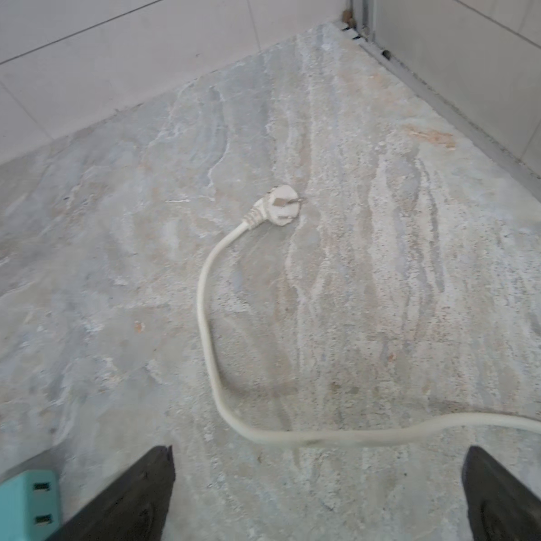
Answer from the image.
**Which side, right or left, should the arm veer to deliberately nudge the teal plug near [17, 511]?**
Left.

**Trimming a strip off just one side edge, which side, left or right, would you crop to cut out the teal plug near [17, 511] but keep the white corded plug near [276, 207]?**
Left.

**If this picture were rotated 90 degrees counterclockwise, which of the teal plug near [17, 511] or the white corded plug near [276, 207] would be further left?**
The white corded plug.

